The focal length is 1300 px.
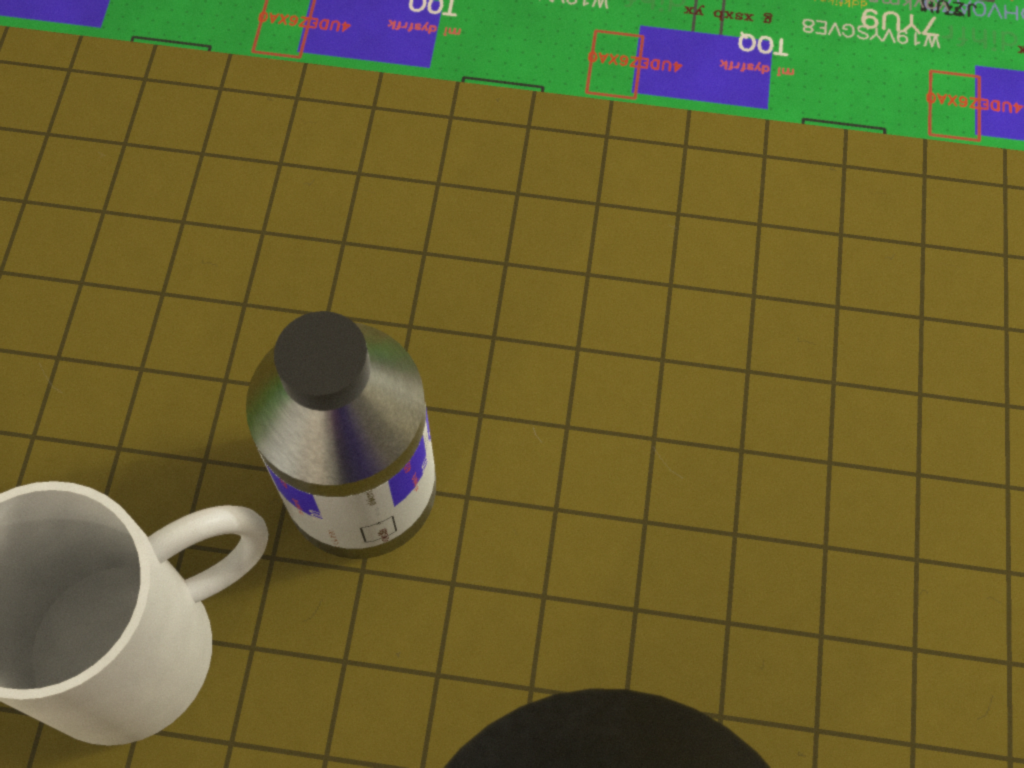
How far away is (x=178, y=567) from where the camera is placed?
0.53 m

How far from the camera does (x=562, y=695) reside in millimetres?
276

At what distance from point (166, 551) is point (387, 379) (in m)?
0.10

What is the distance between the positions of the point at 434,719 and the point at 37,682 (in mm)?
154

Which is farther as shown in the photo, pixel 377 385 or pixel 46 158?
pixel 46 158

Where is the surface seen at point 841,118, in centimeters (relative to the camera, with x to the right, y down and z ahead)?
(35.0, -28.2, 138.6)

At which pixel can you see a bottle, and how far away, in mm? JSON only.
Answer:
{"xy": [344, 434], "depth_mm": 435}

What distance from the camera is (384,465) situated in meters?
0.45

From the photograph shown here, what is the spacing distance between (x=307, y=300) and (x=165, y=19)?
0.98m

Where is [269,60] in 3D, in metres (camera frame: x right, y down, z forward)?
(-0.117, -0.156, 0.627)

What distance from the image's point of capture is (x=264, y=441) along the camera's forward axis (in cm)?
44.7

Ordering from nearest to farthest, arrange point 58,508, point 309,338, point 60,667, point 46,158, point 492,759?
point 492,759 < point 309,338 < point 58,508 < point 60,667 < point 46,158

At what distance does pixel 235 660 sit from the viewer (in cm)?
51.2

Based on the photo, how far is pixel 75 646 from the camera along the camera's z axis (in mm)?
510

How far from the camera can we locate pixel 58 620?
1.686 ft

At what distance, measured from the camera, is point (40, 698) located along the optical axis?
0.41 m

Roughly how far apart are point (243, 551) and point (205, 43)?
1055 millimetres

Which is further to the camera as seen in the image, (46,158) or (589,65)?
(589,65)
